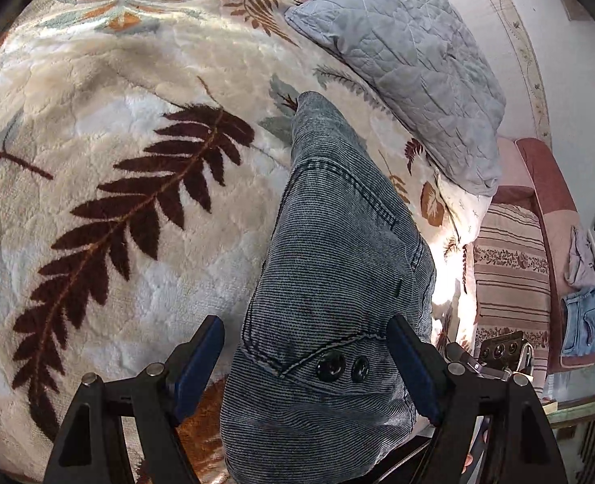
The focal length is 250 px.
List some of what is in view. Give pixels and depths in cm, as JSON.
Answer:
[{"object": "pants", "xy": [337, 258], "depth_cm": 11.6}, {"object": "cream blanket", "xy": [142, 177], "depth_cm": 10.7}, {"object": "striped sofa", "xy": [511, 278], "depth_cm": 56.7}, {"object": "grey quilted pillow", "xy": [406, 63], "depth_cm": 31.4}]

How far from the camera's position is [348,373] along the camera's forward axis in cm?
10.4

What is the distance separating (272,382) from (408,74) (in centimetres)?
46.9

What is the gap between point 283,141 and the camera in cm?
18.6

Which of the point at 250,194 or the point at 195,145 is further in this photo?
the point at 250,194

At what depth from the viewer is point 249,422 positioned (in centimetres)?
8.2

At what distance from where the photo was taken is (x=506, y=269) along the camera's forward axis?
0.59 meters

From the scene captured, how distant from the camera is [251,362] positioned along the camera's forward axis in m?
0.10

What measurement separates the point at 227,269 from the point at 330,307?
0.197ft

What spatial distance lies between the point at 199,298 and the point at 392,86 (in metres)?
0.45

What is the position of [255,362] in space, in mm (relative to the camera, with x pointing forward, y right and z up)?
(96, -18, -51)

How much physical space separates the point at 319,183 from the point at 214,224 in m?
0.06

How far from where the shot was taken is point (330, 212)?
122 millimetres

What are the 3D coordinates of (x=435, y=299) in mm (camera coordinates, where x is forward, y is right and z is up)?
(342, 219, -89)

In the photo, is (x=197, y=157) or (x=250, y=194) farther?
(x=250, y=194)

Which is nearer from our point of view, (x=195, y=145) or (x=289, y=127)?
(x=195, y=145)

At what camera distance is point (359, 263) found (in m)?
0.12

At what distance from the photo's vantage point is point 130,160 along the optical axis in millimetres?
103
